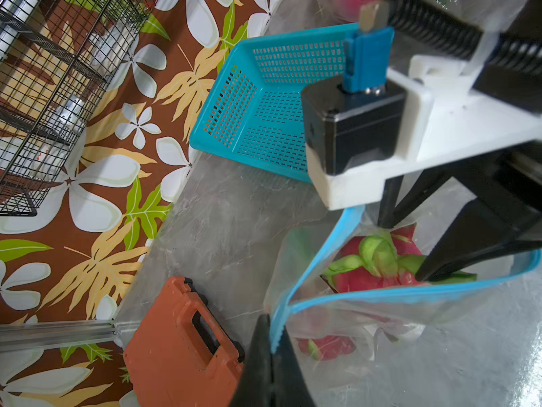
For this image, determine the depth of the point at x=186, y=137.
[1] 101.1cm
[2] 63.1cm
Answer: [2]
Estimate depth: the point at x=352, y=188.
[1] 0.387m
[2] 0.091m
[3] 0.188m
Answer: [2]
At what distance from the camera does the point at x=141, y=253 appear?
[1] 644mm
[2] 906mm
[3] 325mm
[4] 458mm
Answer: [1]
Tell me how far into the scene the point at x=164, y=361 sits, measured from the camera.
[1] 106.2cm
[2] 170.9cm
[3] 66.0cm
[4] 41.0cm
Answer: [4]
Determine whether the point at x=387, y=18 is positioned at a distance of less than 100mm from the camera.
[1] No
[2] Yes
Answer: [2]
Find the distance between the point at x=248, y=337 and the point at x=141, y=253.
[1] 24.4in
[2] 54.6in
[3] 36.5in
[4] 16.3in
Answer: [4]
